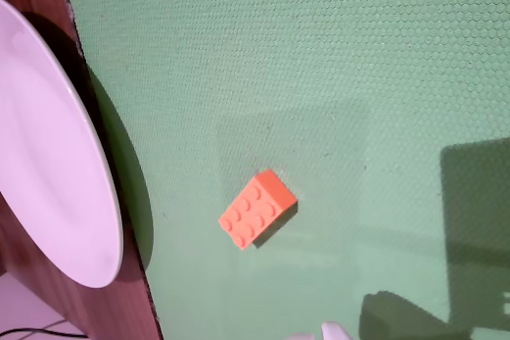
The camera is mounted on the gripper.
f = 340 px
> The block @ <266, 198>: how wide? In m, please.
Approximately 0.017 metres.
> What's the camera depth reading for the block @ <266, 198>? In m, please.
Approximately 0.132 metres.
